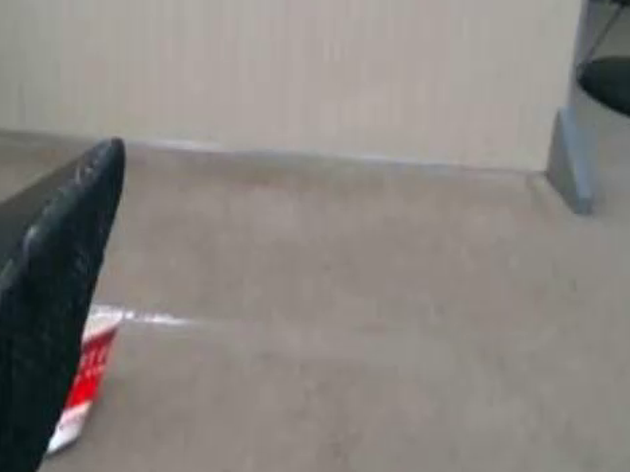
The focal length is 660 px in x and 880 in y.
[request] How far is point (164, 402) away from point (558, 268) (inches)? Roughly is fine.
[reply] roughly 24 inches
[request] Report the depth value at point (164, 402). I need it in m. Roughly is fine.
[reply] roughly 0.69 meters
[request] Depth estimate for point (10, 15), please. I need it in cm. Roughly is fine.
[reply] roughly 106 centimeters
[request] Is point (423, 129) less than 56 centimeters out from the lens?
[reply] nope
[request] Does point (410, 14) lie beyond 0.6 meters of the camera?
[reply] yep
